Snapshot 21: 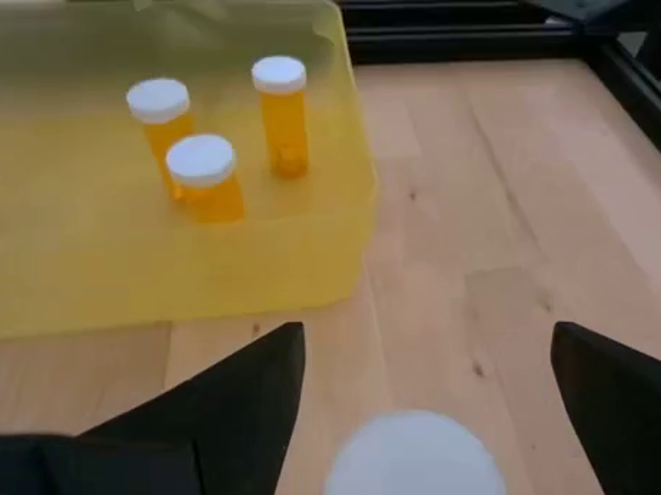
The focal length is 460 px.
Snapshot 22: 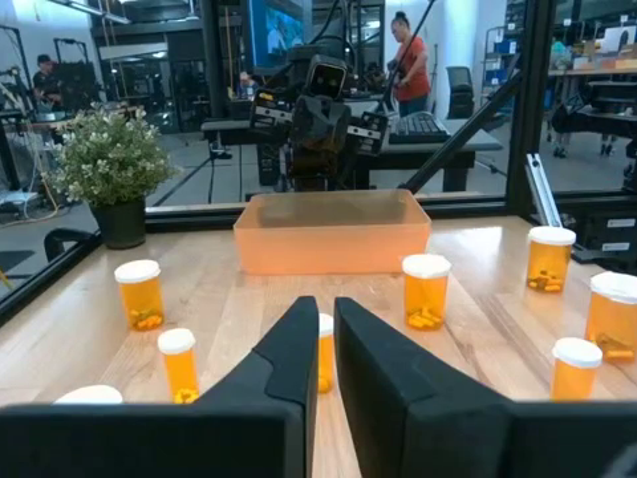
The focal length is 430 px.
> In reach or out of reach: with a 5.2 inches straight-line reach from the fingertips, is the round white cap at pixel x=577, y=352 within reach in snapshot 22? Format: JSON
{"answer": false}
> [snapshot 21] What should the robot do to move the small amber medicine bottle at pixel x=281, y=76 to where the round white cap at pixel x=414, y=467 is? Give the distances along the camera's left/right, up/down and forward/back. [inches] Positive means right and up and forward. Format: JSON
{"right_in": 2.3, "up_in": -5.5, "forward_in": -4.5}
